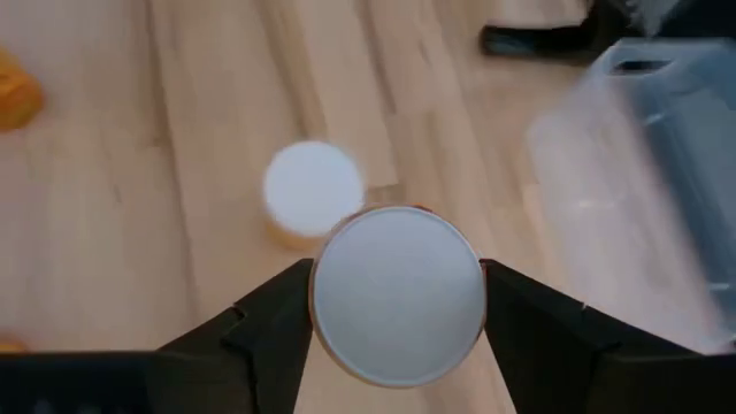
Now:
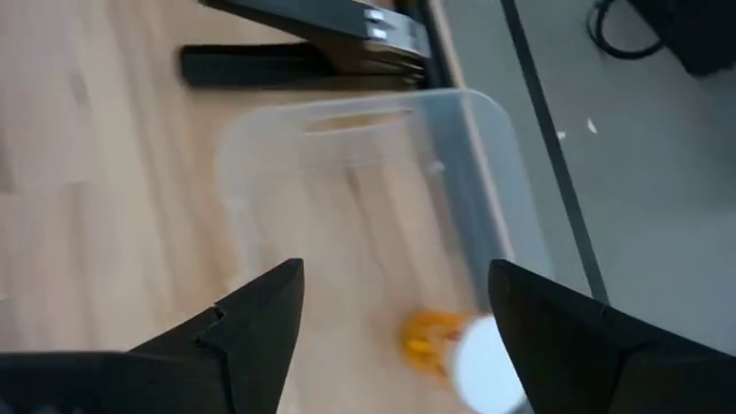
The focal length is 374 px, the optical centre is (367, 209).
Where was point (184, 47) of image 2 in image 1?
[484, 28]
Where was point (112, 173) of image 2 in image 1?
[447, 104]
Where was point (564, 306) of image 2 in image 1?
on the gripper
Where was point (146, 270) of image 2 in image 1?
[475, 173]
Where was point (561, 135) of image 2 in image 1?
hidden
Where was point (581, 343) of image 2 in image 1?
on the gripper
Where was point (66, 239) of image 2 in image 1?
[427, 145]
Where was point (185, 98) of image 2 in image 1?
[482, 60]
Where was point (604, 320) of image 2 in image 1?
on the gripper
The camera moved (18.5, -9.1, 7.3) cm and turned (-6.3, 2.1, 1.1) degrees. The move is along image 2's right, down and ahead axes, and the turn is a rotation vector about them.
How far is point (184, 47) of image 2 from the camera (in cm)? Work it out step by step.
Same point in image 1: (484, 28)
Lens distortion: small
Corrected for the turn = (484, 28) rotated by (6.3, -2.1, -1.1) degrees = (472, -26)
Shift in x = 472 − 184 = 288 px
Pixels from centre = 472 − 367 = 105 px
Depth = (focal length × move right − pixels from centre × move ahead) ÷ shift = (374 × 18.5 − 105 × 7.3) ÷ 288 = (6919 − 766.5) ÷ 288 = 6152.5 ÷ 288 = 21.4 cm
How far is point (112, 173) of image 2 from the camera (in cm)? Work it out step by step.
Same point in image 1: (447, 104)
Lens distortion: small
Corrected for the turn = (447, 104) rotated by (6.3, -2.1, -1.1) degrees = (433, 58)
Shift in x = 433 − 112 = 321 px
Pixels from centre = 433 − 367 = 66 px
Depth = (focal length × move right − pixels from centre × move ahead) ÷ shift = (374 × 18.5 − 66 × 7.3) ÷ 321 = (6919 − 481.8) ÷ 321 = 6437.2 ÷ 321 = 20.1 cm
